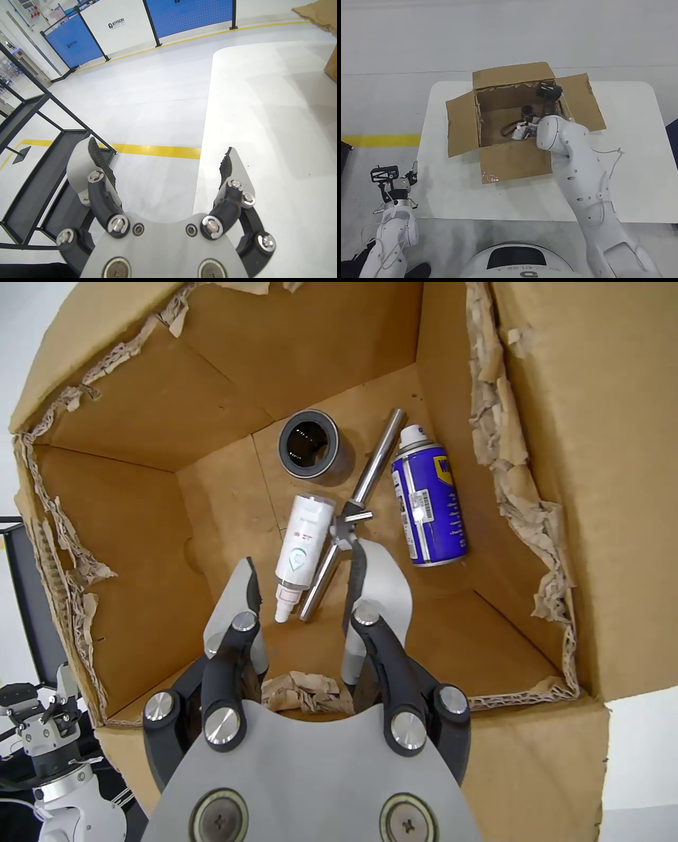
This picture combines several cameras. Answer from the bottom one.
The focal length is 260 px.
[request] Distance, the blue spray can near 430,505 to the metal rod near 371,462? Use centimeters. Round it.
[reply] 7 centimeters
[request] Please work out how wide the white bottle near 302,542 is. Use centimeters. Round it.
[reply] 4 centimeters
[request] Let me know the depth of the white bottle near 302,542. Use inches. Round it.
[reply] 9 inches
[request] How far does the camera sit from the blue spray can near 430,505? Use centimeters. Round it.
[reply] 20 centimeters
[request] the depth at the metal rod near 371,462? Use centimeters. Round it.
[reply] 24 centimeters
